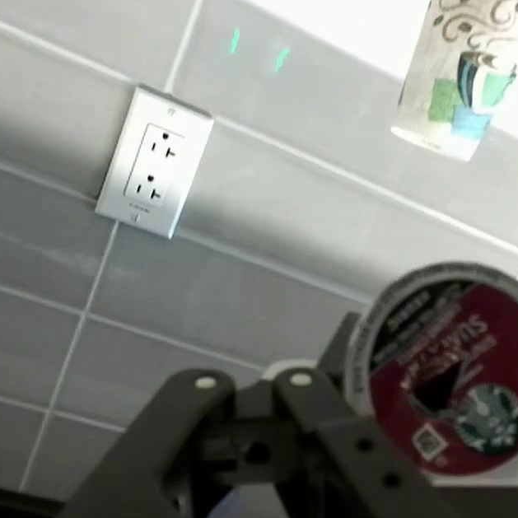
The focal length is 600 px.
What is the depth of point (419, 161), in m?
0.586
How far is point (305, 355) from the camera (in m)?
0.614
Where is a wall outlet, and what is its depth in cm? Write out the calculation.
Pixel: (164, 135)
Endpoints: (132, 225), (176, 100)
Span in the image = sqrt((176 - 132)**2 + (225 - 100)**2) = 133 px
Actual span ~ 11.6 cm
Distance = focal length * actual span / span in the image = 600 * 11.6 / 133 = 52.3 cm
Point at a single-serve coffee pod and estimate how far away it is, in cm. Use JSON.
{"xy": [457, 361], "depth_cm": 14.2}
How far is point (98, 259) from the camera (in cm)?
54.4
